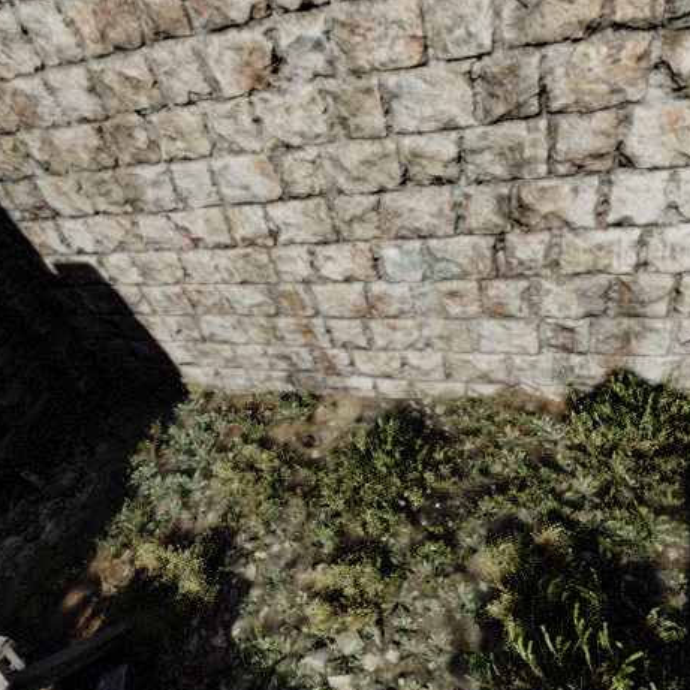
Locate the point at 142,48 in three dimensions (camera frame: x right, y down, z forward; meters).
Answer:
(-1.63, -2.41, 3.79)

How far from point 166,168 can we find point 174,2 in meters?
1.45

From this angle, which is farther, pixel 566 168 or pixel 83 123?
pixel 83 123

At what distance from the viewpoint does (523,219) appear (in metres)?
3.84

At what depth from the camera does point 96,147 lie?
4.64 m

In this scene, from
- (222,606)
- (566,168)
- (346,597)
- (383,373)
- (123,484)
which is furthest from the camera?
(123,484)

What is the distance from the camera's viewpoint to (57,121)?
4567mm

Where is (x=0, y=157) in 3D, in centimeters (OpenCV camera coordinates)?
(-361, -199, 512)

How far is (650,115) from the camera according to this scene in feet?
10.0

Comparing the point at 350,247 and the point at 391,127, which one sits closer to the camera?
the point at 391,127

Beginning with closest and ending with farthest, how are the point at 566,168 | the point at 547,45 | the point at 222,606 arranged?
1. the point at 547,45
2. the point at 566,168
3. the point at 222,606

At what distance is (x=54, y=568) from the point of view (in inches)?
222

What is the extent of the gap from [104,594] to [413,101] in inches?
219

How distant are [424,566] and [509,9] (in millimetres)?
4381

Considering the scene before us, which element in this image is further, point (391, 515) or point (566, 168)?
point (391, 515)

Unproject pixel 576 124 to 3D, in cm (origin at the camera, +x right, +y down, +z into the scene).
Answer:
(167, -159, 323)

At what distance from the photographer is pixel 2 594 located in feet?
18.7

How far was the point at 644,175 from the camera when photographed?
333cm

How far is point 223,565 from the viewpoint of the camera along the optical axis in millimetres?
5047

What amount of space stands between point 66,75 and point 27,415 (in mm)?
4829

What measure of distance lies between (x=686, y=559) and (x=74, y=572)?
592 cm

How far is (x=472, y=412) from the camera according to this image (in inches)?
209

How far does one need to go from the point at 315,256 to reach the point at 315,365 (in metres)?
1.69
